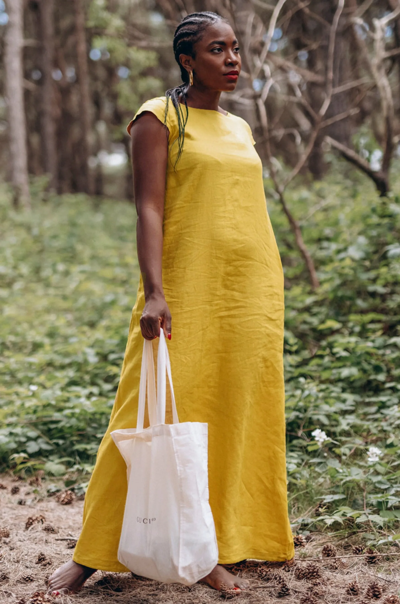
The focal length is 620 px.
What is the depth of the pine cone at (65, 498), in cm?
324.8
